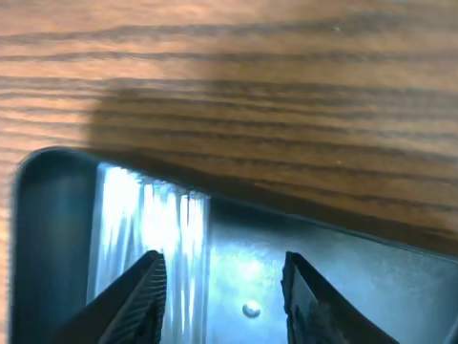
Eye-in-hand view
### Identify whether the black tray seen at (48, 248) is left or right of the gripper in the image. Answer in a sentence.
Measured against the claw, the black tray seen at (48, 248) lies left.

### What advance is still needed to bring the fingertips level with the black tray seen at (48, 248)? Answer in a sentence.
Along the tool axis, the black tray seen at (48, 248) sits beyond the tool tip by 0.022 meters.

